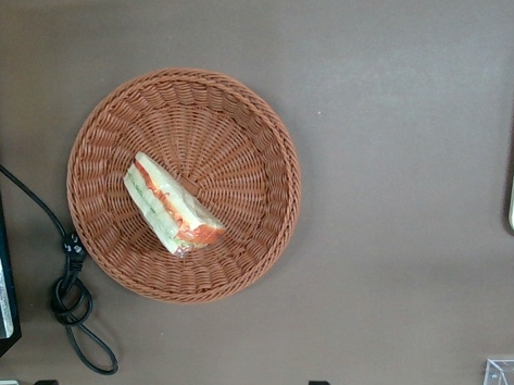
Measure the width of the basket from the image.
11.4 inches.

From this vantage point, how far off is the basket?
20.9 inches.

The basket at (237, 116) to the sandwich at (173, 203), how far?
5.7 inches.

